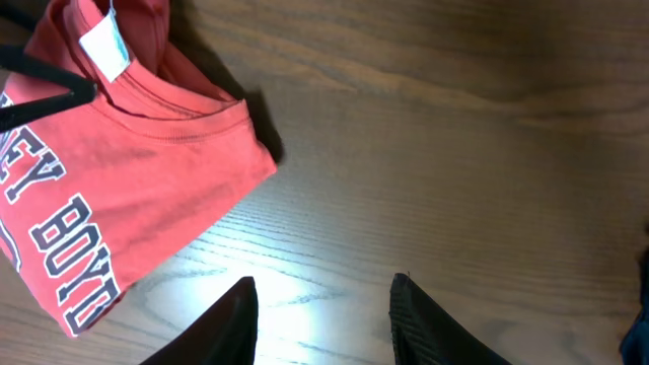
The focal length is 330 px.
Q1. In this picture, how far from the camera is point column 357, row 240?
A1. Around 0.299m.

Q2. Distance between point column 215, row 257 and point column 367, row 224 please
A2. It's about 0.142m.

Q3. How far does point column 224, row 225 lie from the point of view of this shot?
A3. About 0.298m from the camera.

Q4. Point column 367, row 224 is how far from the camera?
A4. Around 0.297m.

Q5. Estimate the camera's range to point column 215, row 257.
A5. Roughly 0.302m from the viewpoint.

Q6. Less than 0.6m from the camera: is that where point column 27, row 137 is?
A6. Yep.

